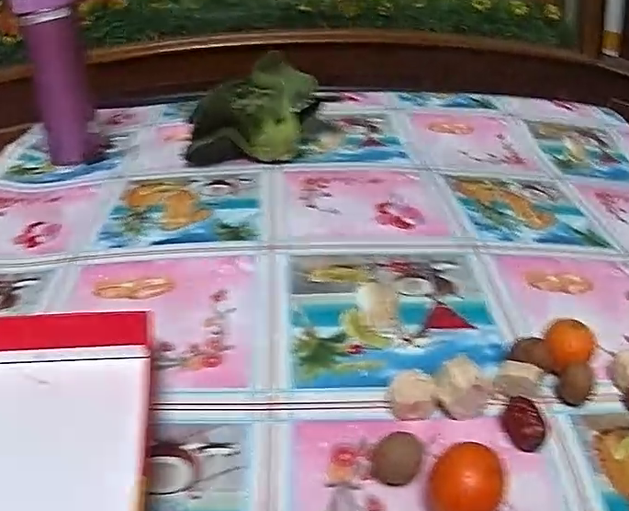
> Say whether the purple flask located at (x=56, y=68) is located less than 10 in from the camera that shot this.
no
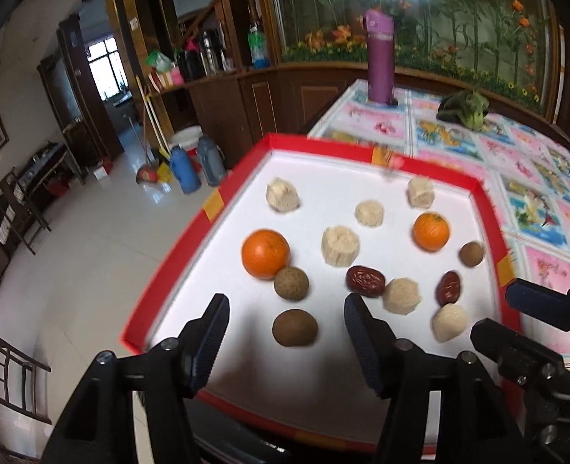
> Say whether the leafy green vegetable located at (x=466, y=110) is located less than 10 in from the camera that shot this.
no
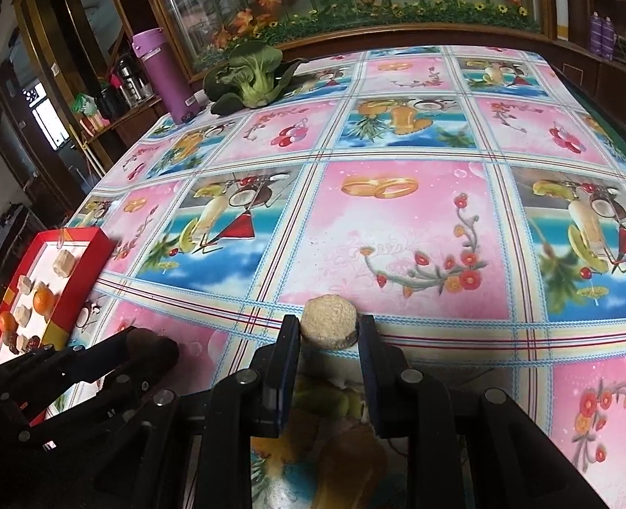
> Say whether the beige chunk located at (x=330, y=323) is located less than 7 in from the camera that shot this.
yes
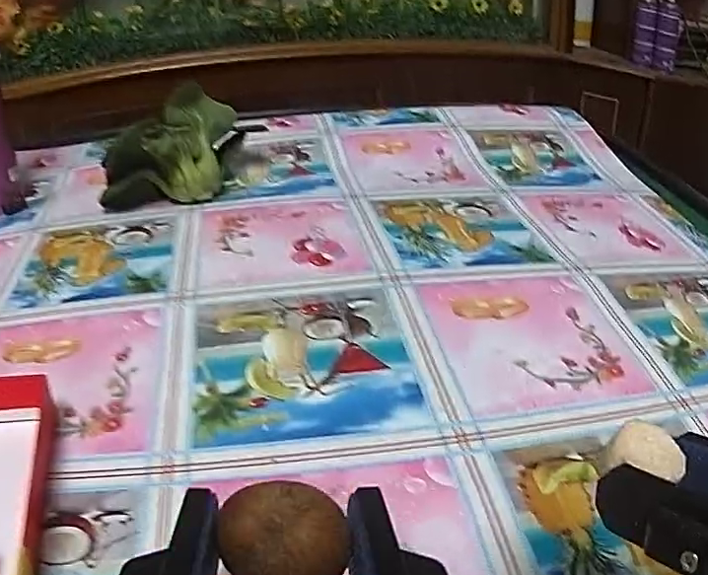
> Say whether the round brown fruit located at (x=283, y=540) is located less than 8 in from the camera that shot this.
yes
